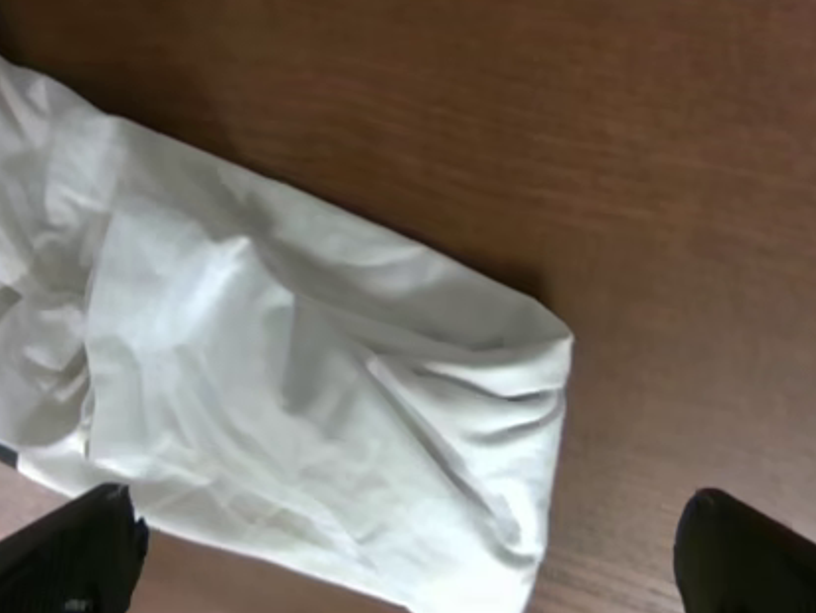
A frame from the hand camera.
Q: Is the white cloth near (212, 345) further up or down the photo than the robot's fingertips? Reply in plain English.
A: The white cloth near (212, 345) is further up in the photo.
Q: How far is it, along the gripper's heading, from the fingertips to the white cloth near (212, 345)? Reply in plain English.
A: Along where the gripper points, the separation between its tips and the white cloth near (212, 345) is 0.153 m.
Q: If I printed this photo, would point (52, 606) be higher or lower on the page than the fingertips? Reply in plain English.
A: Point (52, 606) is lower in the photo.
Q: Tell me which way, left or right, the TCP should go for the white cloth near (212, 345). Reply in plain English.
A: Relative to my fingers, the white cloth near (212, 345) is on my left.
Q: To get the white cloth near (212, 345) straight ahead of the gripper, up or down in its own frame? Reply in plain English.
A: In the gripper's own frame, the vertical direction toward the white cloth near (212, 345) is down.
